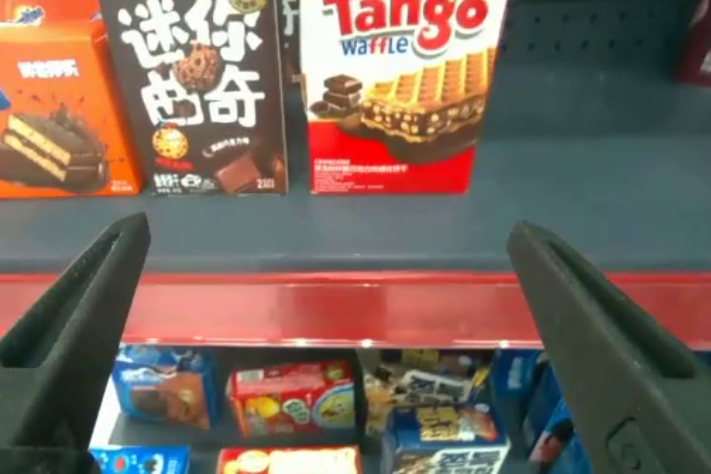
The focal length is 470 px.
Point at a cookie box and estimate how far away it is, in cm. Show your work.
Position in the image: (258, 471)
Opposite edges: (216, 471), (360, 471)
Size in the image = 360 - 216 = 144 px
True size ≈ 14.9 cm
Distance = focal length × true size / size in the image = 470 × 14.9 / 144 = 48.6 cm
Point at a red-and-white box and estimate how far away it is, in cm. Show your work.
Position in the image: (397, 54)
Opposite edges: (305, 96), (485, 96)
Size in the image = 485 - 305 = 180 px
True size ≈ 9.6 cm
Distance = focal length × true size / size in the image = 470 × 9.6 / 180 = 25.1 cm
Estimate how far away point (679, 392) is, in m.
0.072
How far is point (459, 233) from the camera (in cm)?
25.8
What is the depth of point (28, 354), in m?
0.082
